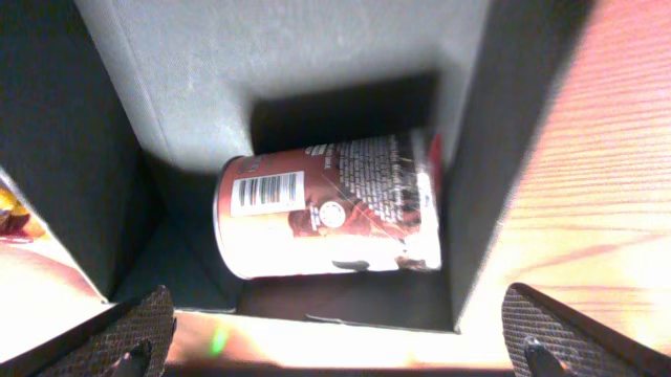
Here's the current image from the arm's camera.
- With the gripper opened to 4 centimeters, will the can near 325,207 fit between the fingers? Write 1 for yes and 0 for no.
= 0
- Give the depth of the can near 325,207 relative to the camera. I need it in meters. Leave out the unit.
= 0.150
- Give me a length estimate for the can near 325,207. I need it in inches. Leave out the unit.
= 4.0
